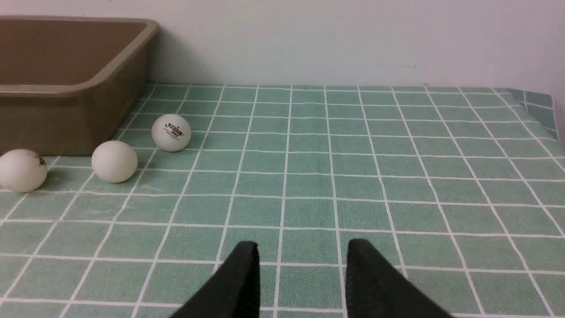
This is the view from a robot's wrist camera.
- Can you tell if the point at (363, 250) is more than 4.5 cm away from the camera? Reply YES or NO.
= YES
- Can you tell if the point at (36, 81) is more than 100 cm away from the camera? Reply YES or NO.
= NO
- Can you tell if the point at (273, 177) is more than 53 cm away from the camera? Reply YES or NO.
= NO
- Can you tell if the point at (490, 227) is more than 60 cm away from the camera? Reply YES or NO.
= NO
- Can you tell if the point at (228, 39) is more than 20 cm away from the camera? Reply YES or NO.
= YES
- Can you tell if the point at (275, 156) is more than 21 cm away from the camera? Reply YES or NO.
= YES
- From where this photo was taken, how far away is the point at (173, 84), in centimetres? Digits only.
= 58.1
